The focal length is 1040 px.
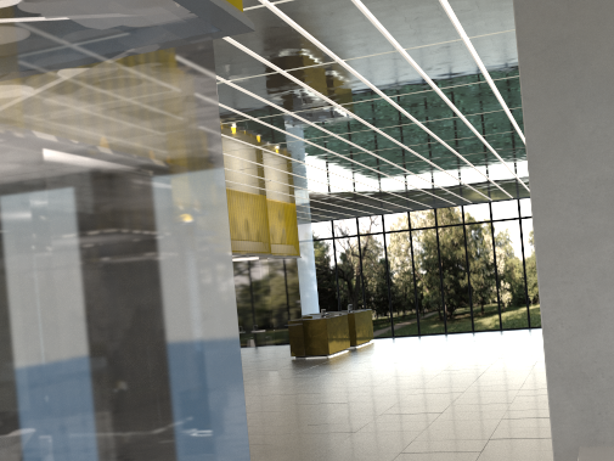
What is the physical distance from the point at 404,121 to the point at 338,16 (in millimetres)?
9204

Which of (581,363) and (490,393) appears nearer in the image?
(581,363)

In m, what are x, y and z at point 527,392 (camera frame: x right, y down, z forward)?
(4.69, 3.57, 23.72)

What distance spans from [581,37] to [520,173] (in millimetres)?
26472

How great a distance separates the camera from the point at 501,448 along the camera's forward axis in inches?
643

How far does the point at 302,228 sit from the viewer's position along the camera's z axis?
164 ft

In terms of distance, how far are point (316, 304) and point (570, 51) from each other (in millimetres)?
40803

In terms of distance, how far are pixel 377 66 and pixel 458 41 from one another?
1.43 m

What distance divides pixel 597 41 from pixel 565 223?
5.67ft

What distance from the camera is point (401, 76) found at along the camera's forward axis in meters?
17.3

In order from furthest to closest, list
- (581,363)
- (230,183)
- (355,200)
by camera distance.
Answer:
(355,200) > (230,183) > (581,363)

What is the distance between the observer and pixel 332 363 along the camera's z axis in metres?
36.9

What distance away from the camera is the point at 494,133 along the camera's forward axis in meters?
25.6

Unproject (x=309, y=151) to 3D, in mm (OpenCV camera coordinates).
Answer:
(3, -1849, 25198)

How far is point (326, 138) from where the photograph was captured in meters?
23.3

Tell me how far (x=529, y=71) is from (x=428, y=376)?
1918 cm

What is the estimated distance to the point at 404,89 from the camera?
1848 cm

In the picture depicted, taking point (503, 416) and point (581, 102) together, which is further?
point (503, 416)

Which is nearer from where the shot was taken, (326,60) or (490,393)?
(326,60)

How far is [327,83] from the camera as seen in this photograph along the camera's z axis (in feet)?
56.2

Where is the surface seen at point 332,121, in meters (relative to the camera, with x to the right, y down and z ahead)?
(0.45, -2.12, 21.01)

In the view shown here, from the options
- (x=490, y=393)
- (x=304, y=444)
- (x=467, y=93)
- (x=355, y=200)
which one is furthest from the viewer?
(x=355, y=200)

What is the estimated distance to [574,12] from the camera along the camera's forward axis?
35.3 feet
